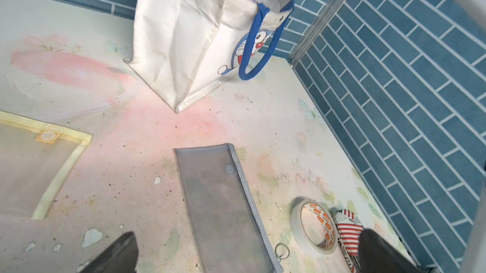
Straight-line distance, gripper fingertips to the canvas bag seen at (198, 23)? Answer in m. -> 0.335 m
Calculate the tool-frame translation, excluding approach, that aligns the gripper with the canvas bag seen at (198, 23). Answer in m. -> 0.081 m to the left, 0.035 m up
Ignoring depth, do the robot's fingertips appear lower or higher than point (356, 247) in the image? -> higher
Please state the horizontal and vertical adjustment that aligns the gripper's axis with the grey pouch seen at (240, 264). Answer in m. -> 0.011 m to the left, 0.256 m down
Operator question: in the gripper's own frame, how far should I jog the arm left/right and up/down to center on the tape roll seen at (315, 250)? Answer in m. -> 0.117 m to the right, 0.293 m down
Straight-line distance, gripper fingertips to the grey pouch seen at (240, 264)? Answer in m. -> 0.290 m
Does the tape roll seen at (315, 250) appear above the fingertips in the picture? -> no
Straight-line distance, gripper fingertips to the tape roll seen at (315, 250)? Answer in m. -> 0.361 m
